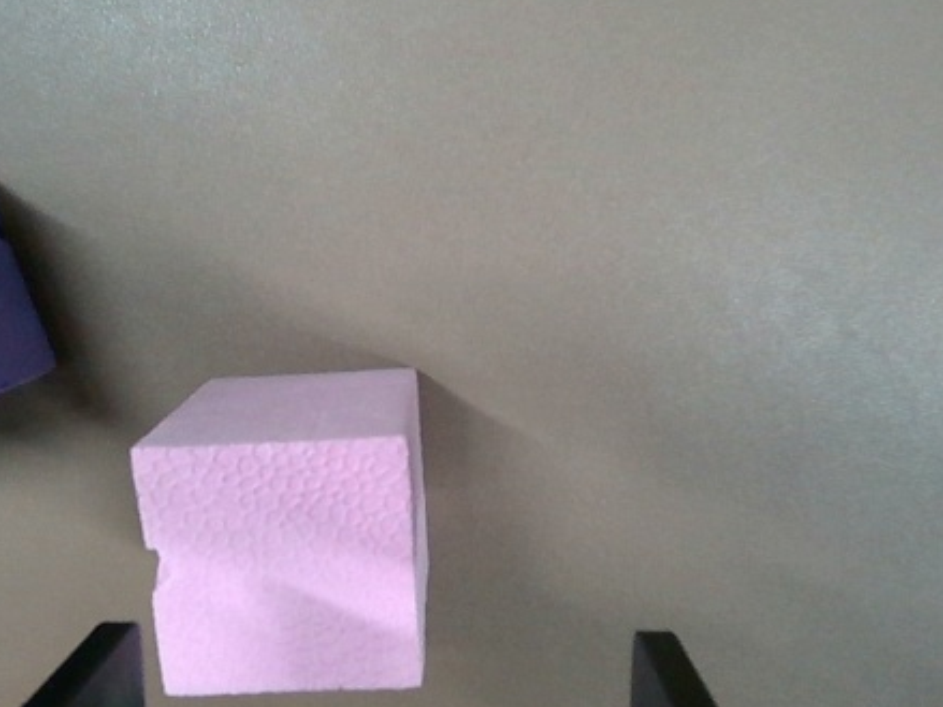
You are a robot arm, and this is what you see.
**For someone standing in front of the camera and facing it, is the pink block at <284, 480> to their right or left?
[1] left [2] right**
[2]

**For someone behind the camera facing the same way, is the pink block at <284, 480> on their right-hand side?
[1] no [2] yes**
[1]

